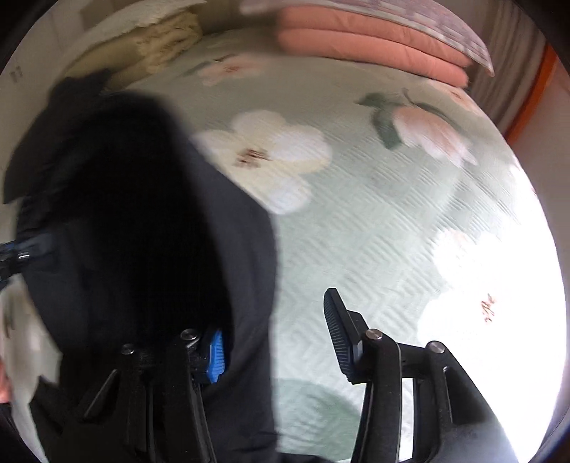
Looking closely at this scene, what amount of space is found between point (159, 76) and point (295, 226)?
643 millimetres

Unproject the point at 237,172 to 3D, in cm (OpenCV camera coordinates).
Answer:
(-5.0, -7.2, 23.0)

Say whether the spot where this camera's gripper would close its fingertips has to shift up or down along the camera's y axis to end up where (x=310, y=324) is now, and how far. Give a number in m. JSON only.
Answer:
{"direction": "down", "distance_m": 0.030}

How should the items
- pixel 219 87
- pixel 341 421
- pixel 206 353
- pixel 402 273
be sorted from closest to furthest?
pixel 206 353, pixel 341 421, pixel 402 273, pixel 219 87

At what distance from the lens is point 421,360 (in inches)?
2.48

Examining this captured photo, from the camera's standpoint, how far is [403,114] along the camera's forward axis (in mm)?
292

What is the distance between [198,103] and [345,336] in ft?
1.322

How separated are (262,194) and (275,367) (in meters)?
0.158

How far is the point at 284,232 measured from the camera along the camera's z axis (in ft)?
0.645

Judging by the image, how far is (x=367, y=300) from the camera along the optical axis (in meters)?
0.168

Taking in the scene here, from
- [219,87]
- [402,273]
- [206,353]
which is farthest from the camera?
[219,87]

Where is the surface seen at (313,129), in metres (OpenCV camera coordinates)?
(0.040, -0.145, 0.263)

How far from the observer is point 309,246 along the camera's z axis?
7.49 inches

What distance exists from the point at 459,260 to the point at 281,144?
0.245m

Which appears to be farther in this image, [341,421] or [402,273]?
[402,273]

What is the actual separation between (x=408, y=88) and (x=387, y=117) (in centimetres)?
20.0

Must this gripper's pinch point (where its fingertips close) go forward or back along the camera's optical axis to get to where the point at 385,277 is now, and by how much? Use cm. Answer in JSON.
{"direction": "forward", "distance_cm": 4.7}

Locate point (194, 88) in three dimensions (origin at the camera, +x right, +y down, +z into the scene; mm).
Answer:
(-184, -314, 350)

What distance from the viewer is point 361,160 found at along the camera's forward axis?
0.237 metres

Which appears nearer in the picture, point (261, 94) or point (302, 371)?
point (302, 371)

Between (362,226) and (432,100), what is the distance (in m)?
0.422

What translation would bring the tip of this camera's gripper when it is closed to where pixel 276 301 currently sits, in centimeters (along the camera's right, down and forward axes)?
(-0.6, 1.2, 3.7)

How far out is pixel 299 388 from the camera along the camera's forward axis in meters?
0.138

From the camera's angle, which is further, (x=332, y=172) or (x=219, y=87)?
(x=219, y=87)

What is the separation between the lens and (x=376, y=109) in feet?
0.959

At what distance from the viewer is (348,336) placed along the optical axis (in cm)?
7.9

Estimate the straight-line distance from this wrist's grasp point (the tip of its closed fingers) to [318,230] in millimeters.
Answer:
87
